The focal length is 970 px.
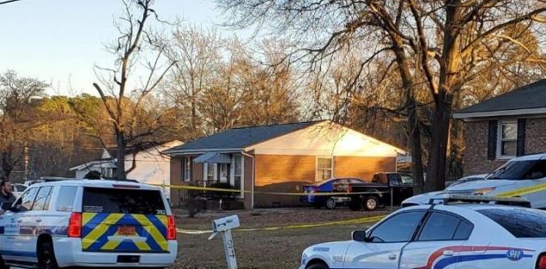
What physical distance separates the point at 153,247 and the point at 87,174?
27.9ft

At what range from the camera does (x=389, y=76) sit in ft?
102

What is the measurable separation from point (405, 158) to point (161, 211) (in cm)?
4414

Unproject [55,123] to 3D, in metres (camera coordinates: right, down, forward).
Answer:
(-16.07, -0.82, 73.48)

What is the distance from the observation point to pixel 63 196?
16.2m

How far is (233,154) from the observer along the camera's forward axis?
50.1 m

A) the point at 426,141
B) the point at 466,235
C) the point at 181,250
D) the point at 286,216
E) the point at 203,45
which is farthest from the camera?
the point at 203,45

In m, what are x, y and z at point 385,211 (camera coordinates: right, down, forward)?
(4.02, 2.78, 34.50)

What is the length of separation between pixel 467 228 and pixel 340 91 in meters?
19.6

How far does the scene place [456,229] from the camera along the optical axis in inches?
409

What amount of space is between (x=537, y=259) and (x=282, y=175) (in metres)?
40.3

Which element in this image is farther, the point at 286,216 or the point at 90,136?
the point at 90,136

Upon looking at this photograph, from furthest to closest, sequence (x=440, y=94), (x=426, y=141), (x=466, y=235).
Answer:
(x=426, y=141), (x=440, y=94), (x=466, y=235)

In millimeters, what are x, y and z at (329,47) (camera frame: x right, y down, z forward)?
(1678, -2586, 28792)

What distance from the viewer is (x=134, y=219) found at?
16152 millimetres

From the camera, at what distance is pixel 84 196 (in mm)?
15960

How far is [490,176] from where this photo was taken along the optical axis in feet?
76.5

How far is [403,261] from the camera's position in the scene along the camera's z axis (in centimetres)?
1087

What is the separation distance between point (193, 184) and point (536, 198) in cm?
3340

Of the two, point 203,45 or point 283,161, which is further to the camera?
point 203,45

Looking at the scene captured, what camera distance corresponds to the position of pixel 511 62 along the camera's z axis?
29.9 m

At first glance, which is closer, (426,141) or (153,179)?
(426,141)

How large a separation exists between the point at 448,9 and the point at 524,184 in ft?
25.8
